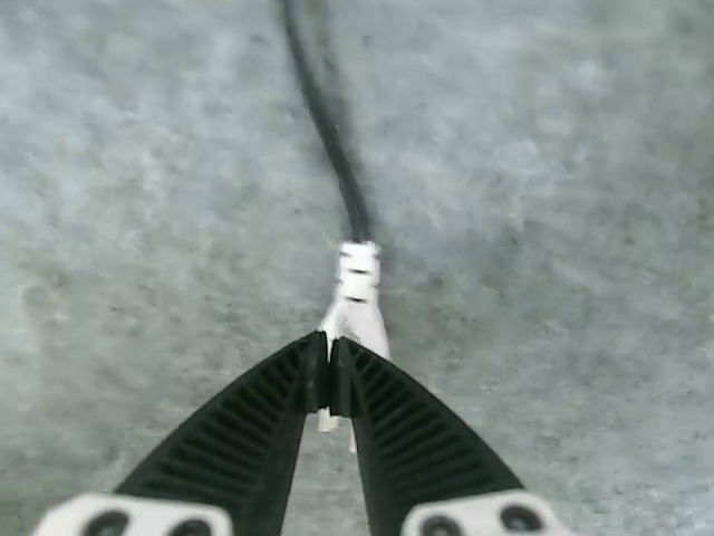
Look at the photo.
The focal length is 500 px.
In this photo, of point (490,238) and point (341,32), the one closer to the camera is point (341,32).
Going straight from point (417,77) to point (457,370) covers 8.1 cm.
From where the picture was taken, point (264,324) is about 14.0 cm away.
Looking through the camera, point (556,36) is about 10.9 cm away.
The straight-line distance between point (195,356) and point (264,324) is 2.3 cm.
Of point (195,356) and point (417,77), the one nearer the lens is point (417,77).
